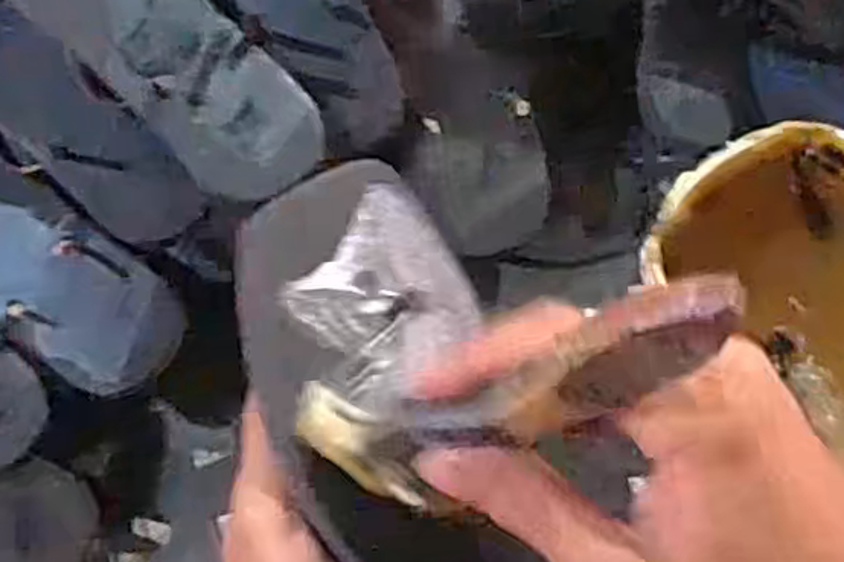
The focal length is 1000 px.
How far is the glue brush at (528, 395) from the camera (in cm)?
25.6
